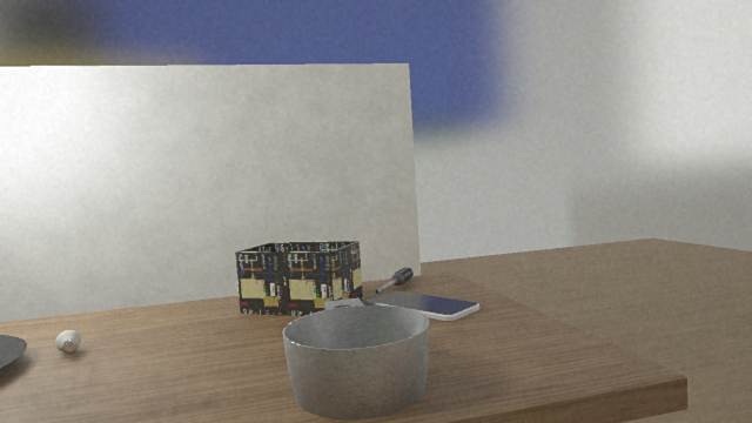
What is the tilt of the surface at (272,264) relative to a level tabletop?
90 deg
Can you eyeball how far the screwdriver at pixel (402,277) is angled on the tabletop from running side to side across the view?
67 deg
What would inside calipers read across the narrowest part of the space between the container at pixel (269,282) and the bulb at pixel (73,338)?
19.5 cm
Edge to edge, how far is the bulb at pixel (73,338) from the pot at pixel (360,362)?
28.9 cm
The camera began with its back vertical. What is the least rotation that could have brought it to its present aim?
4 deg
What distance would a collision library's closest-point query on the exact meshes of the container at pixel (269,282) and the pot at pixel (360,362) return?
17.1 cm
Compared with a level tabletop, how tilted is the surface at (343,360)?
87 deg
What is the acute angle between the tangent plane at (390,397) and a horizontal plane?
81 deg
